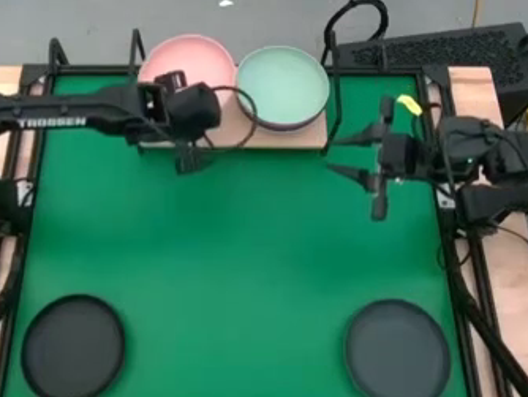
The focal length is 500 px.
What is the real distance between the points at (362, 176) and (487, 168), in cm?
16.2
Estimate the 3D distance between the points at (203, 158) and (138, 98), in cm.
19.8
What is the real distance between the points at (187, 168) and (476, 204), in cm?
52.0
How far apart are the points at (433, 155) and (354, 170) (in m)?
0.11
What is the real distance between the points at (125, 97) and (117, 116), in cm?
3.4
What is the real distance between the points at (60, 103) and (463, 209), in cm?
72.0
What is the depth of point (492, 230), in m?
0.92
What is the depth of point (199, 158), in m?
0.88
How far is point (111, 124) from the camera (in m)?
0.71
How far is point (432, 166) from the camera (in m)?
0.70
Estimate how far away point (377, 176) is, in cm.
73.5
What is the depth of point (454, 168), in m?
0.67
